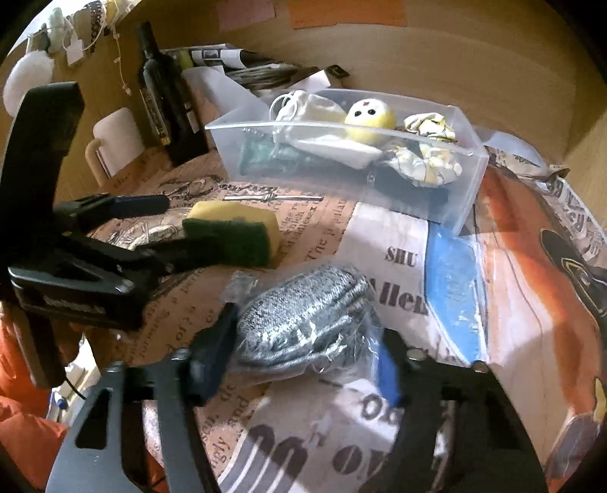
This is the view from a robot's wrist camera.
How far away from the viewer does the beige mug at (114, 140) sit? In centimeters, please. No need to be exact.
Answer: Somewhere near 27 centimeters.
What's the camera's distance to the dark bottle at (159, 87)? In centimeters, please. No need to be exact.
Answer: It's about 25 centimeters away.
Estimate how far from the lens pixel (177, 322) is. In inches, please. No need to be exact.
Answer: Roughly 5 inches from the viewpoint.
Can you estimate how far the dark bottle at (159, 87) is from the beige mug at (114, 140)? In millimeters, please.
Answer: 118 millimeters
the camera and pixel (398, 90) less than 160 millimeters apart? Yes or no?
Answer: No
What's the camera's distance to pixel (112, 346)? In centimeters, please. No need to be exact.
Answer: About 12 centimeters from the camera.
